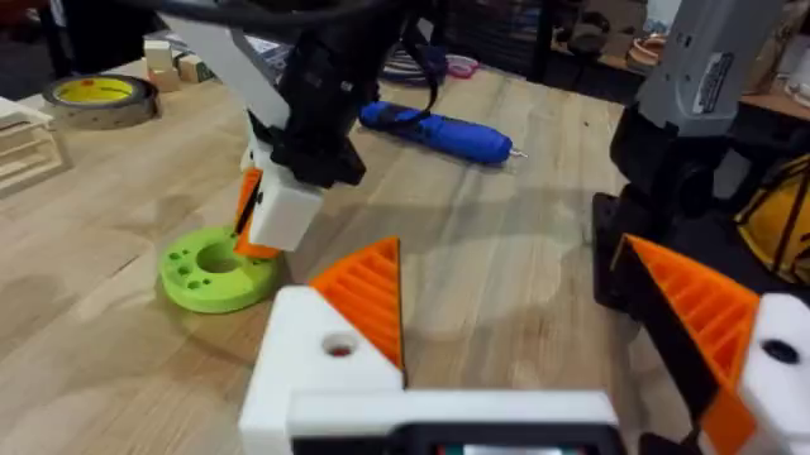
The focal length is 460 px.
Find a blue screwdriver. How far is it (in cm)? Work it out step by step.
Pixel: (437, 132)
Endpoints: (432, 150), (440, 115)
Size in the image = sqrt((440 - 432)^2 + (150 - 115)^2) = 36 px
Physical size: about 4.5 cm
Distance from the camera = focal length * physical size / size in the image = 460 * 4.5 / 36 = 57.5 cm
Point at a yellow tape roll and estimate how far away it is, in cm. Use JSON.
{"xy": [95, 94], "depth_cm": 57.2}
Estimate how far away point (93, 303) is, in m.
0.34
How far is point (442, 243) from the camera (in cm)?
45.8
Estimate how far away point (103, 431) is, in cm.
27.0
